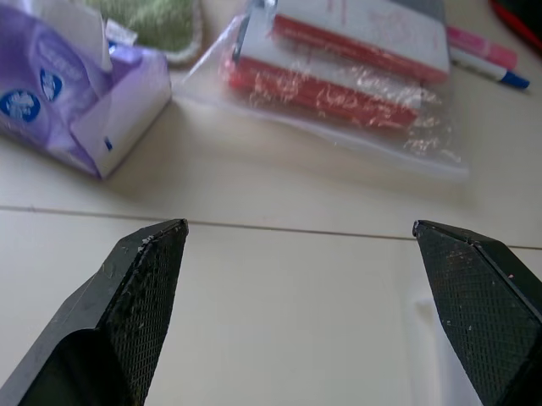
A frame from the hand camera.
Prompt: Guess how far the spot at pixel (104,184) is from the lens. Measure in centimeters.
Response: Approx. 23.3 centimeters.

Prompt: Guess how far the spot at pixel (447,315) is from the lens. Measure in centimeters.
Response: Approx. 8.4 centimeters.

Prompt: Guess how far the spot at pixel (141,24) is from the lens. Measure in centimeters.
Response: Approx. 26.7 centimeters.

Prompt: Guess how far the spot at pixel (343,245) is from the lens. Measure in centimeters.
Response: Approx. 25.3 centimeters.

